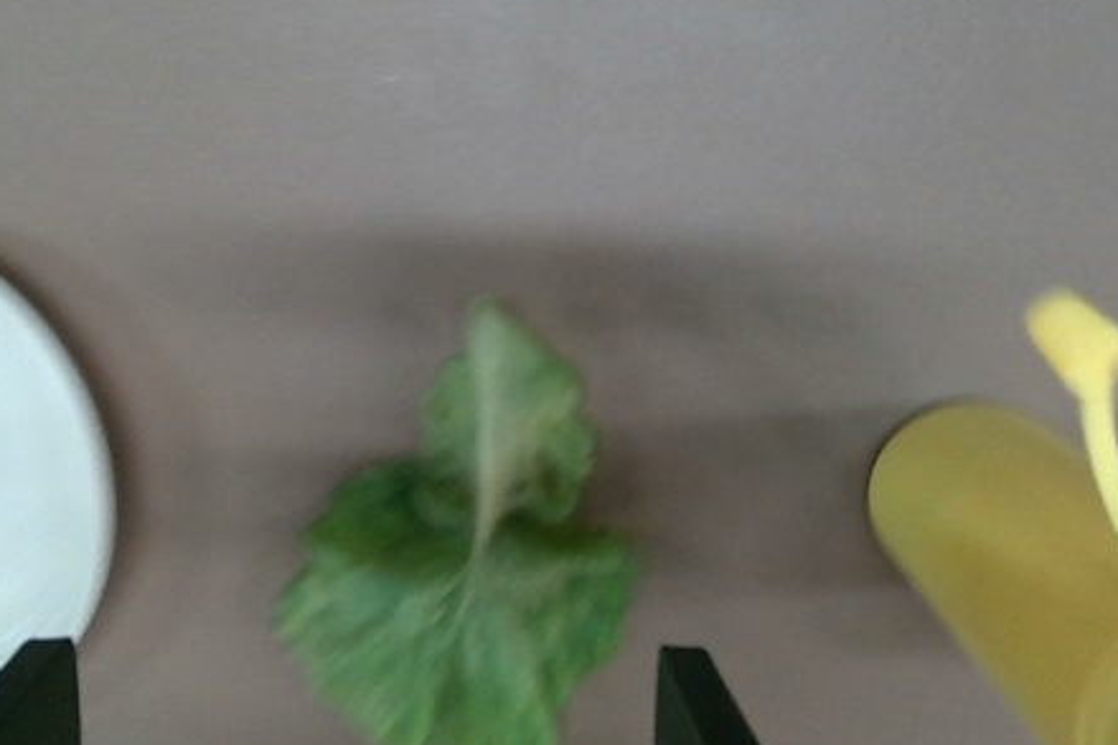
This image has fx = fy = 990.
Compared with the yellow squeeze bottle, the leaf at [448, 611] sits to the left in the photo.
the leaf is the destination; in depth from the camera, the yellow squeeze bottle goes farther
